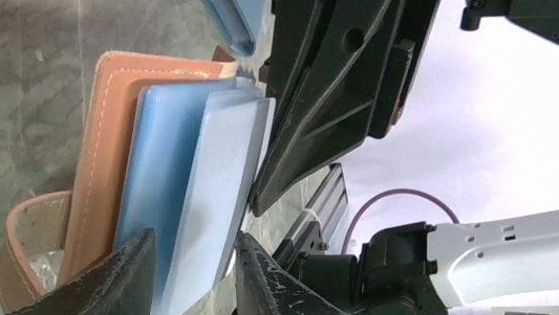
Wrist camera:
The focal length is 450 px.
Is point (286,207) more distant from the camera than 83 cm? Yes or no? no
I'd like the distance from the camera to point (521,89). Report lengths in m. 0.642 m
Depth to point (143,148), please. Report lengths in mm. 124 mm
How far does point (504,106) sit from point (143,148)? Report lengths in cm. 63.1 cm
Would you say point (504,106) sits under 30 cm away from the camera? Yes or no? no
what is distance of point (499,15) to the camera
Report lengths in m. 0.266 m
